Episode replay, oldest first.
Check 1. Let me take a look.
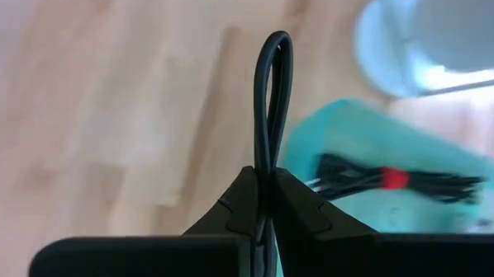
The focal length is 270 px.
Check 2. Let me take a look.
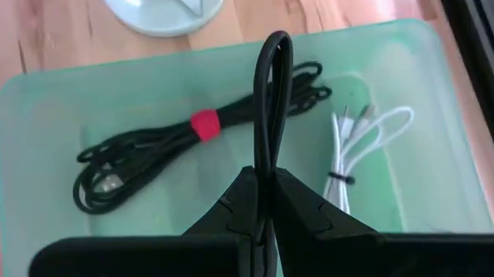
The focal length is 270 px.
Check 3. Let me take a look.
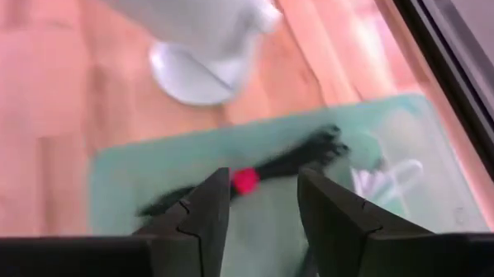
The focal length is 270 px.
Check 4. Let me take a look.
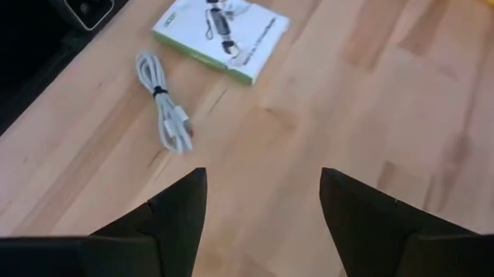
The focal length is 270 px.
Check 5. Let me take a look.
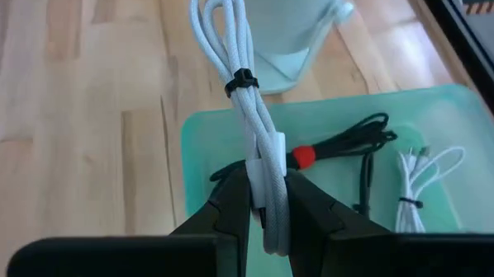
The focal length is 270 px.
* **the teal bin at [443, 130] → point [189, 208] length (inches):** 11
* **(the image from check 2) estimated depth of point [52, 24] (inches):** 8
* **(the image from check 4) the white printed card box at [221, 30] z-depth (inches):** 10
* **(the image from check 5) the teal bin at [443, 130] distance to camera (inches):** 11
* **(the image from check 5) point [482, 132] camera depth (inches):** 11
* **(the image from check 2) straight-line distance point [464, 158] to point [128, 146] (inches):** 10
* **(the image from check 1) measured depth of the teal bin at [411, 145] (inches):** 10
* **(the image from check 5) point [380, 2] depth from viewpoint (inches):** 14
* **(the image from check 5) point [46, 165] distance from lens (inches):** 10
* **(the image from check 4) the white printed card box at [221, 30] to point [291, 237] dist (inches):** 8
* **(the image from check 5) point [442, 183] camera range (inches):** 11
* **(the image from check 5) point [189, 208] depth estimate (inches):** 10
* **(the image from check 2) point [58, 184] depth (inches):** 8
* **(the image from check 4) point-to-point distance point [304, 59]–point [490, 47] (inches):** 8
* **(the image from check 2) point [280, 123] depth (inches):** 4
